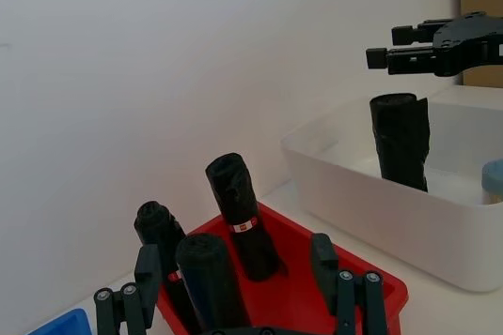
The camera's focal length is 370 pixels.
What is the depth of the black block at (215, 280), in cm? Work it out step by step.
Physical span: about 3.8 cm
Endpoints: (187, 290), (235, 274)
Span in pixels = sqrt((235 - 187)^2 + (290 - 274)^2) = 51 px
Depth = focal length * physical span / span in pixels = 370 * 3.8 / 51 = 27.6 cm
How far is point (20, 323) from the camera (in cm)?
47.5
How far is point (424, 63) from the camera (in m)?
0.303
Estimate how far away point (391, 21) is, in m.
0.699
